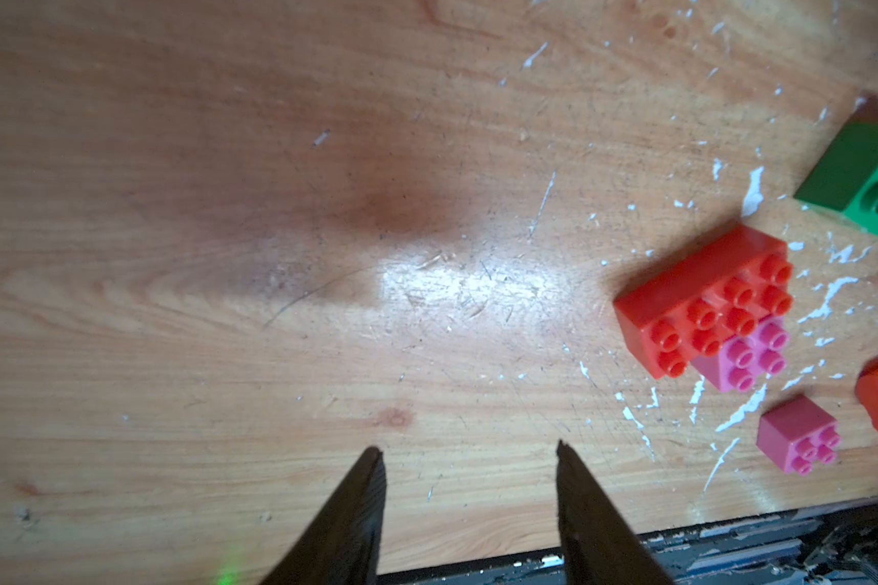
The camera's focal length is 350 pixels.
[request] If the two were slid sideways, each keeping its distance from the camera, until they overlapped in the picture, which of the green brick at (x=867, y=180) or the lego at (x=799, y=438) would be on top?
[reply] the green brick
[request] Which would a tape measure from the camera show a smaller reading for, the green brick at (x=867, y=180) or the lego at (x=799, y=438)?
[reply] the green brick
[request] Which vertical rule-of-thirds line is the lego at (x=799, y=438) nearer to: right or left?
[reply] right
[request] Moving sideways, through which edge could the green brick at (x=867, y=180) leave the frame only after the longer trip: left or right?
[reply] left
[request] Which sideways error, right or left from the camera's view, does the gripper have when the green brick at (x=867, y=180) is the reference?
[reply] left
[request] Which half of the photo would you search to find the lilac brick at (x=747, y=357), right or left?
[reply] right
